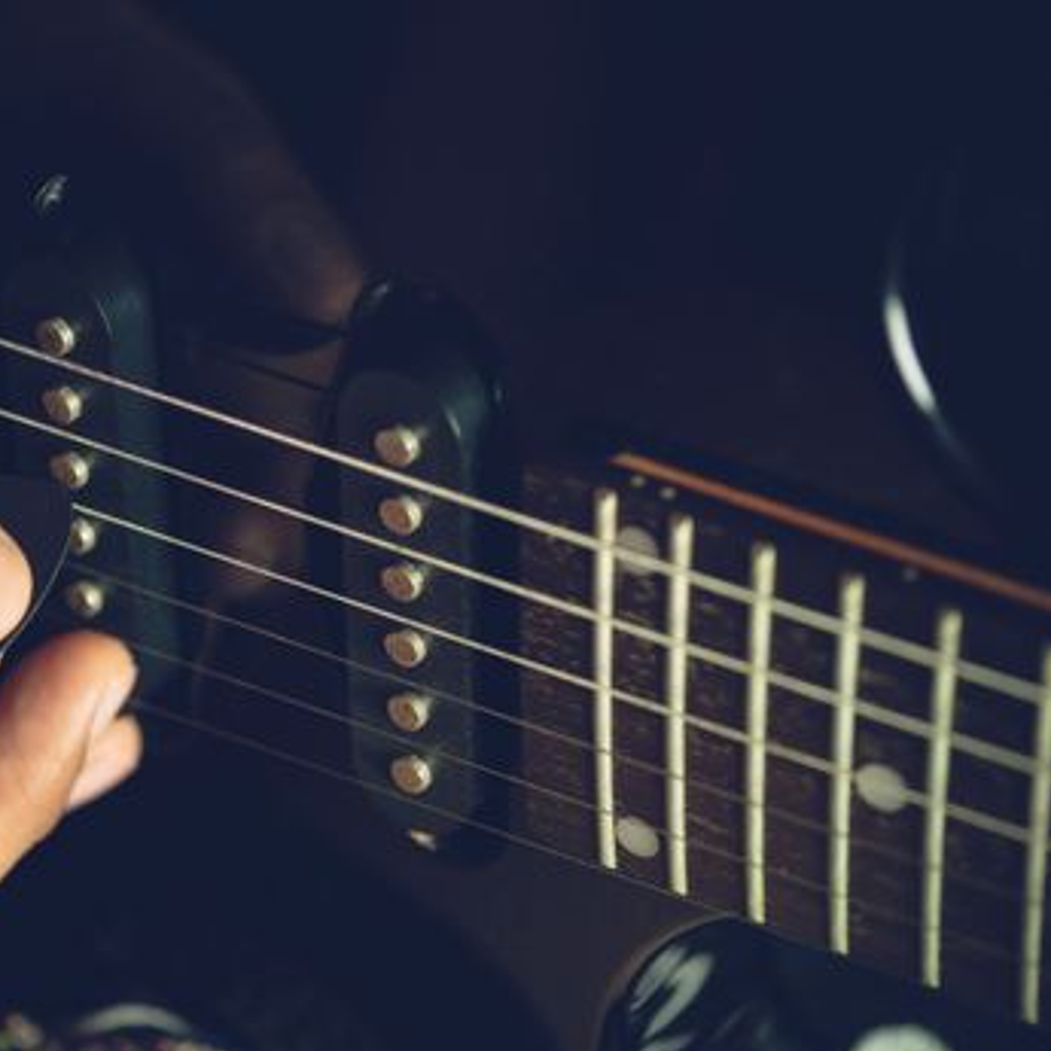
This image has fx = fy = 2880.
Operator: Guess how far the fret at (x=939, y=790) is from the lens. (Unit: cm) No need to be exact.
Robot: About 43 cm from the camera.
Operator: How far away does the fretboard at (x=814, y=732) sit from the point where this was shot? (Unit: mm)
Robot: 441 mm, roughly.
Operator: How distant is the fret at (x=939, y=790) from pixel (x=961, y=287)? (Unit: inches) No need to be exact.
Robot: 3 in
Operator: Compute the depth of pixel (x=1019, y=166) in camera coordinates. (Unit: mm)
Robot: Depth: 431 mm.
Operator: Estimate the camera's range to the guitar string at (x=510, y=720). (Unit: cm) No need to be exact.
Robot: That's 47 cm.
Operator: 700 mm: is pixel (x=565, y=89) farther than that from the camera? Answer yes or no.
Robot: no
